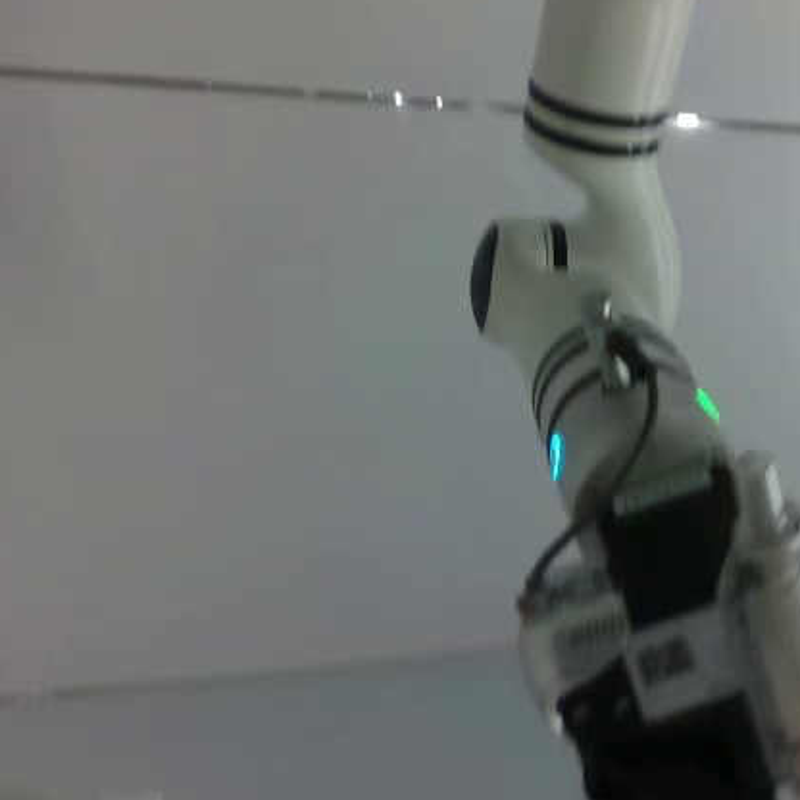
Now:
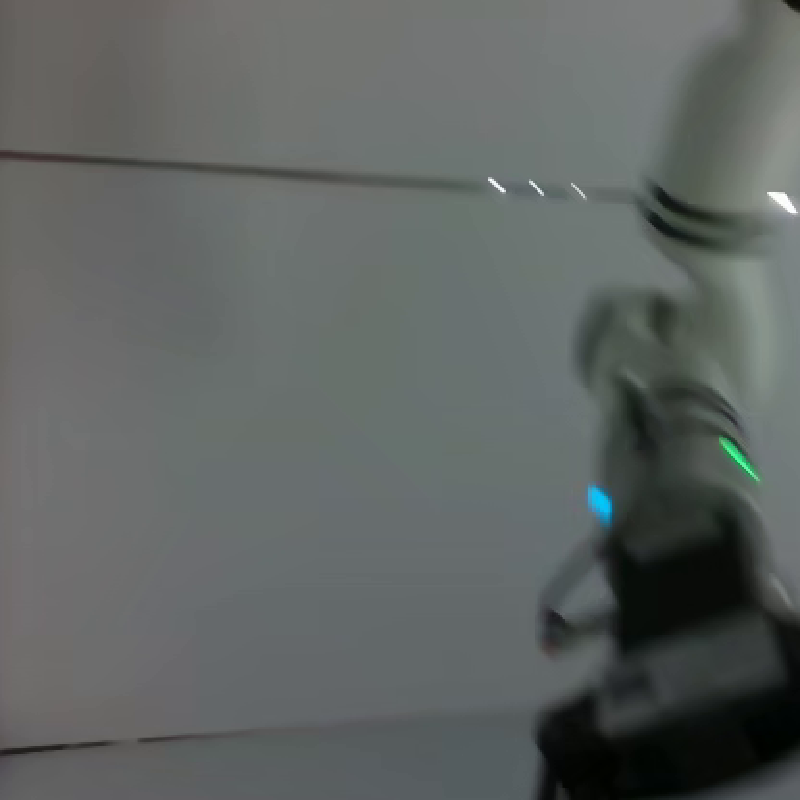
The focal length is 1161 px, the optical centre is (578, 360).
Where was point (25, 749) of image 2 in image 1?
out of view
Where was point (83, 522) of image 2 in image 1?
out of view
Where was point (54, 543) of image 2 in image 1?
out of view
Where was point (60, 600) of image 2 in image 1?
out of view
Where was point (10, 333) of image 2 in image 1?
out of view
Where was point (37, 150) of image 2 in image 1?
out of view
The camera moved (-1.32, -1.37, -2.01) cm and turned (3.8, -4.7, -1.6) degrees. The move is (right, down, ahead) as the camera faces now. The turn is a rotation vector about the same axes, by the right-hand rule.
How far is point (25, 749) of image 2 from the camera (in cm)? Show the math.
In image 1: out of view, so can't triangulate
Estimated depth ~ 79.3 cm
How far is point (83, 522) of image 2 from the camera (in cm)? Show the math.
In image 1: out of view, so can't triangulate
Estimated depth ~ 75.7 cm
